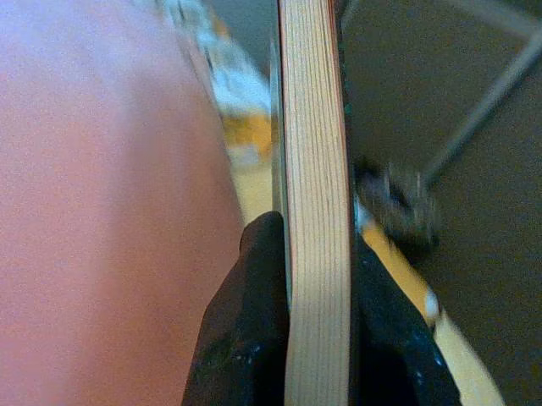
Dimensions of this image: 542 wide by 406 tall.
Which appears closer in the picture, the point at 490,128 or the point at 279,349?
the point at 279,349

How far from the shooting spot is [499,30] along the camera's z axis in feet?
2.882

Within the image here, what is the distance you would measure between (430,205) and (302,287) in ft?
3.352

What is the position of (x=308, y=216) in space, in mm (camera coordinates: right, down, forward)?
(6, 2, 64)

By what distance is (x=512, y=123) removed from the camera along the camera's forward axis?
2.940 ft

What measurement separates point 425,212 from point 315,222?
99.6 centimetres

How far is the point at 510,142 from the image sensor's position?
905 mm

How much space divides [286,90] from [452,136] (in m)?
1.065

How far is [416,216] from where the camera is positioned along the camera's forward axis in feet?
3.151

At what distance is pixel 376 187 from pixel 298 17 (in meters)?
0.978

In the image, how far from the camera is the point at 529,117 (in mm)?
869

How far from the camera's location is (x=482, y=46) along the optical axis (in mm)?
908

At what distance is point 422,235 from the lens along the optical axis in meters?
0.929

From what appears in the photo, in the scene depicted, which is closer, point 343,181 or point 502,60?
point 343,181

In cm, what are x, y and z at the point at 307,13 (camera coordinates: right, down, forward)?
(0.7, -4.3, 7.6)

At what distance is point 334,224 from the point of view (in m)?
0.063

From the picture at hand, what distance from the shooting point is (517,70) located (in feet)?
2.811

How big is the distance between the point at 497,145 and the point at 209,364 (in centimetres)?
107.8

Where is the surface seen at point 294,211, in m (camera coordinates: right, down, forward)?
(0.003, 0.001, 0.065)
